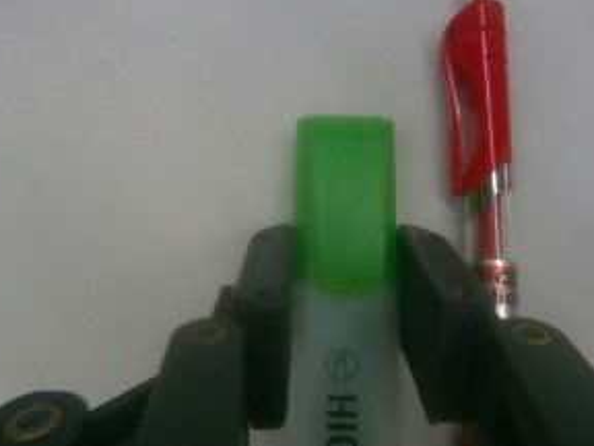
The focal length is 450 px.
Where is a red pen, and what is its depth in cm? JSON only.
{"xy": [473, 38], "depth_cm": 11.5}
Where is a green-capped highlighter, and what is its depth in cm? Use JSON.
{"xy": [343, 374], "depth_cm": 7.9}
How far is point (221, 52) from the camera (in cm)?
12.5
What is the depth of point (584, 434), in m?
0.047
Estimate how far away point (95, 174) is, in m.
0.119
